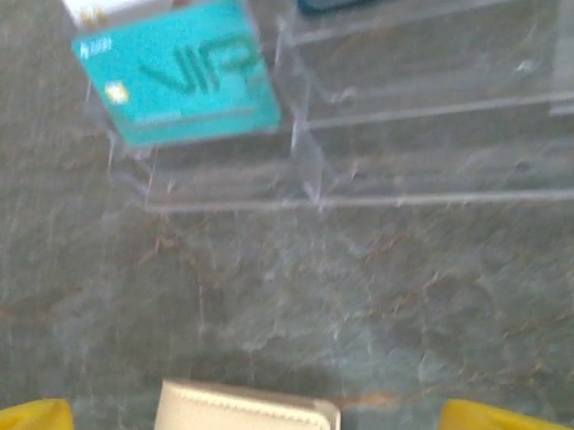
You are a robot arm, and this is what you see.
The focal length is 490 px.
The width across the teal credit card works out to 2.1 inches.
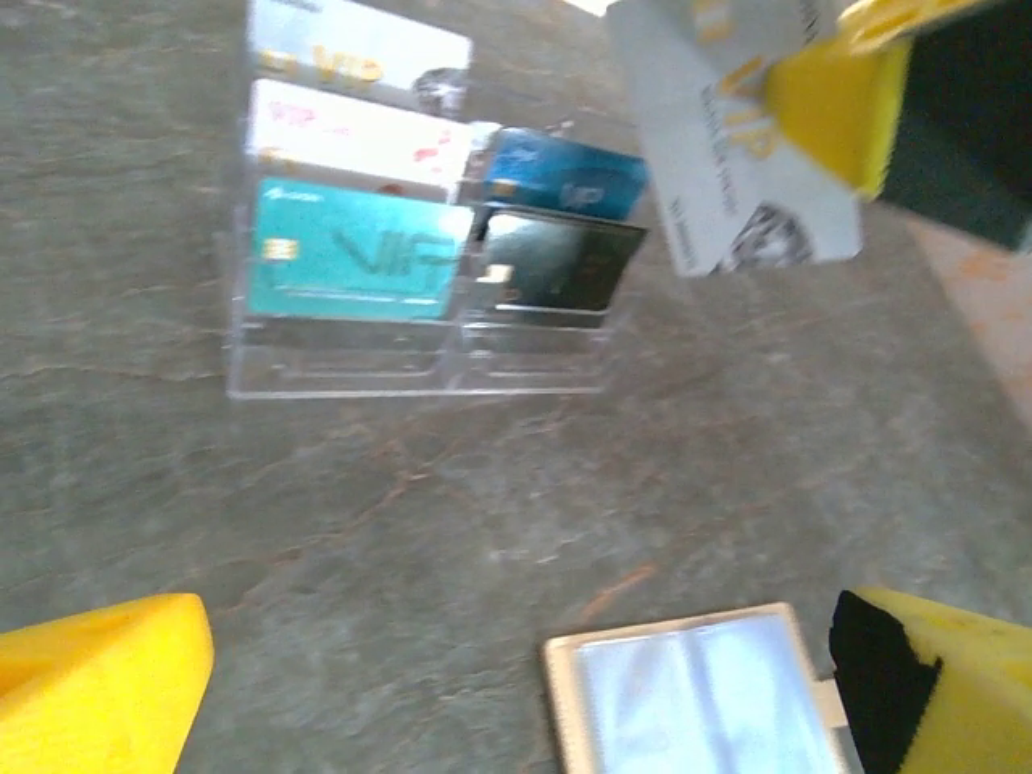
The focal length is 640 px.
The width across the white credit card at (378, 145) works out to 1.2 inches.
